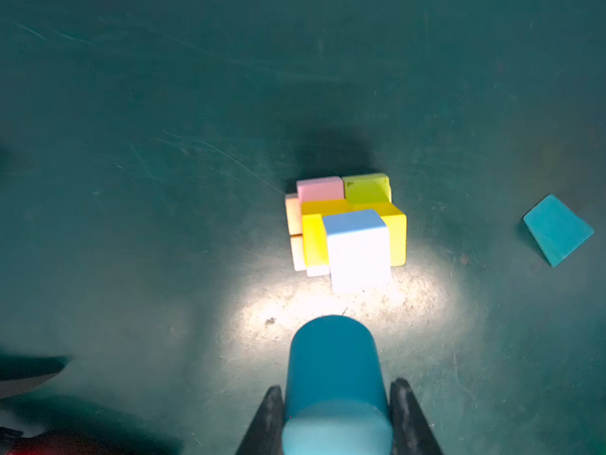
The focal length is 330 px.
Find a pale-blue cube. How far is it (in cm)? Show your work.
Location: (357, 242)
Opposite edges: (327, 254), (389, 246)
Span in the image = sqrt((389 - 327)^2 + (254 - 246)^2) = 63 px
Actual span: about 3.2 cm
Depth = focal length * actual span / span in the image = 330 * 3.2 / 63 = 16.8 cm
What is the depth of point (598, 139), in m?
0.264
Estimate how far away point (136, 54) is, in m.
0.204
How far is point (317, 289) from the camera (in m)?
0.263
